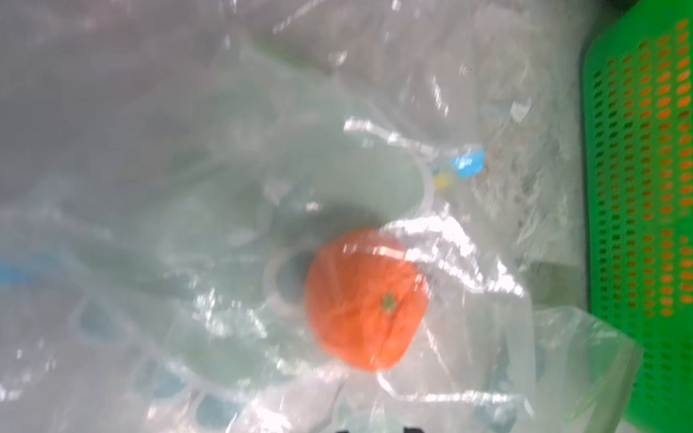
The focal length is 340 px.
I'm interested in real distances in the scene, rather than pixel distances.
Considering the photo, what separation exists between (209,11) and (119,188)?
9.1cm

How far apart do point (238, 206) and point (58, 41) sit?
3.68 inches

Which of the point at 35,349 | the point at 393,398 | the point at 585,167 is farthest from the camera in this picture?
the point at 585,167

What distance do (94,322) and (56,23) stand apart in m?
0.12

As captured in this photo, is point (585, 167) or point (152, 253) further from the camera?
point (585, 167)

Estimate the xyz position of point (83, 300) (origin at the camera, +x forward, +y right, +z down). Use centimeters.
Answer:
(16.1, -11.5, 3.5)

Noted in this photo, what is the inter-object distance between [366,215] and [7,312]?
0.16 metres

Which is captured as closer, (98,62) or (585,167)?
(98,62)

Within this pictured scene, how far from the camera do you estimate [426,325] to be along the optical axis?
0.22 meters

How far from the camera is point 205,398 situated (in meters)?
0.18

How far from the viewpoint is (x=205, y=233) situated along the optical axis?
0.579 ft

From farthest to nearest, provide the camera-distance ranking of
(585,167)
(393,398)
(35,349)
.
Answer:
(585,167) > (393,398) > (35,349)

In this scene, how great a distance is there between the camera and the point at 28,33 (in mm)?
159

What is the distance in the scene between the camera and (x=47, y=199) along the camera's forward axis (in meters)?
0.16

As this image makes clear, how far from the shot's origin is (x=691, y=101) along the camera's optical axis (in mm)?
189

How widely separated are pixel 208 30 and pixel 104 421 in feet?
0.59

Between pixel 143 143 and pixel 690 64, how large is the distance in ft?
0.99

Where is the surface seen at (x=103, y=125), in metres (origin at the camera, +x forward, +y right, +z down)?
(0.166, -0.106, -0.037)

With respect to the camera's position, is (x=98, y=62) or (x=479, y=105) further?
(x=479, y=105)

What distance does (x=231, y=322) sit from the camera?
18.1cm

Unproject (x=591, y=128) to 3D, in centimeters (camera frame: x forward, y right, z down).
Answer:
(26.5, 19.9, -6.6)

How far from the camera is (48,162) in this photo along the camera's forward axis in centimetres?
15.9

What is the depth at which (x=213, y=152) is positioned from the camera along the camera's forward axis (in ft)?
0.59
